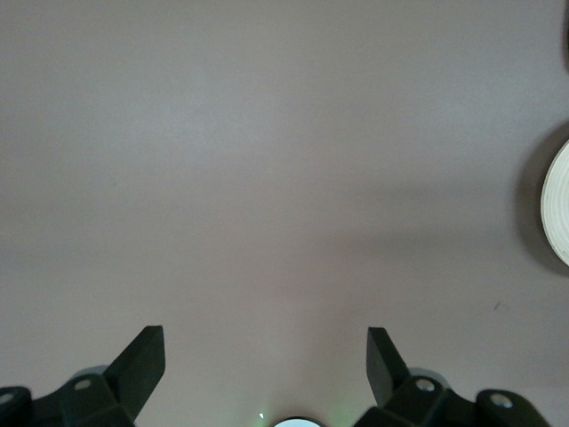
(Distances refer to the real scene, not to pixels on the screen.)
spatial distance the spot at pixel (159, 15) to the spot at pixel (321, 44): 28.0cm
measured depth of the spot at pixel (348, 192): 62.2cm
distance camera to the spot at pixel (159, 15): 58.2cm
the spot at pixel (236, 77) camera range: 59.4cm
distant one of the spot at pixel (524, 149), the spot at pixel (340, 398): The spot at pixel (340, 398)
real distance the spot at pixel (348, 192) to the spot at pixel (524, 149): 31.4cm
